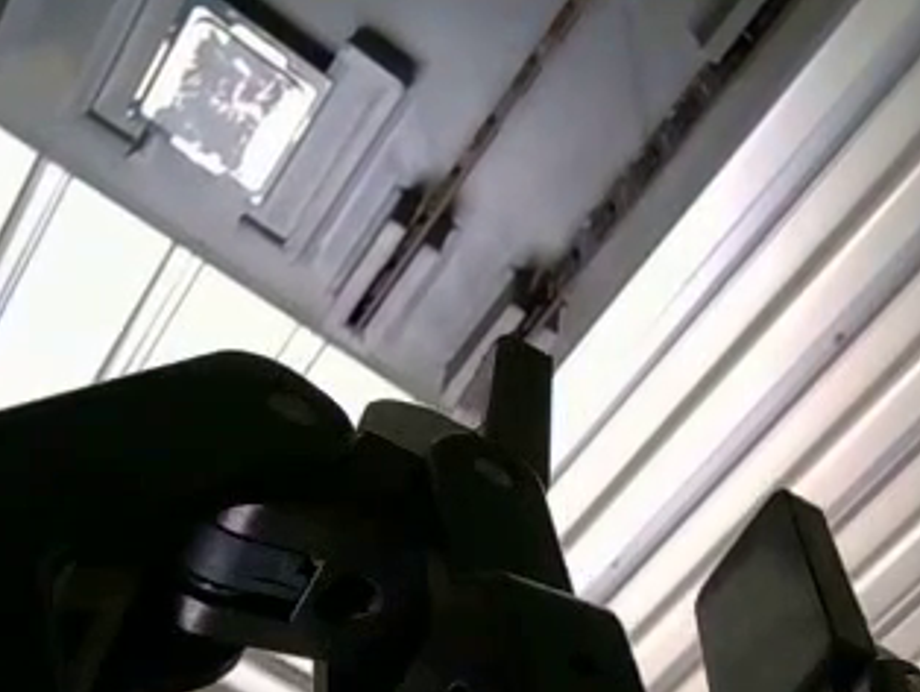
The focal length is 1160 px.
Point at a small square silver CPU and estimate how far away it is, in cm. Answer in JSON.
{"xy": [230, 95], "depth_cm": 27.7}
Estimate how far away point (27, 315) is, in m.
0.33
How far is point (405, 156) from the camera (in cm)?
29.4
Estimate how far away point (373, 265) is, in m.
0.29
